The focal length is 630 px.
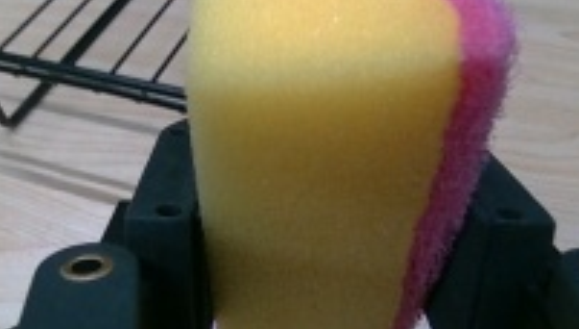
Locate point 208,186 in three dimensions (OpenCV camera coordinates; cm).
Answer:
(-0.9, 0.2, 6.8)

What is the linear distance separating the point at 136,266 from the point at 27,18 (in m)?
0.283

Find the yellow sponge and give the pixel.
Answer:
(321,90)

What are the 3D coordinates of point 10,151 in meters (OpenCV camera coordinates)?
(-0.114, -0.005, 0.251)

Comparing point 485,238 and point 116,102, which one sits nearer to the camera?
point 485,238

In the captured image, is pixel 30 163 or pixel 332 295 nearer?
pixel 332 295

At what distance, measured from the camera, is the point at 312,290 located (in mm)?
79

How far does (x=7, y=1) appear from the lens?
1.068 ft

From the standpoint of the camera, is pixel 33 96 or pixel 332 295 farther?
pixel 33 96

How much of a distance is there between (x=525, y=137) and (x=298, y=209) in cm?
19.4

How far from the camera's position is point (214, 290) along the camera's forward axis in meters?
0.081

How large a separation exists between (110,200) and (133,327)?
17.7 centimetres

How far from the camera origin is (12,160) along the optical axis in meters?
0.248

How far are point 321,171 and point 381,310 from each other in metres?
0.026

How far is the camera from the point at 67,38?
30.0cm

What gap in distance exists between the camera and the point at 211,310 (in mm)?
83

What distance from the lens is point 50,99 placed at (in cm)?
27.0

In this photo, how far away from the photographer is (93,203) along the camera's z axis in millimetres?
231
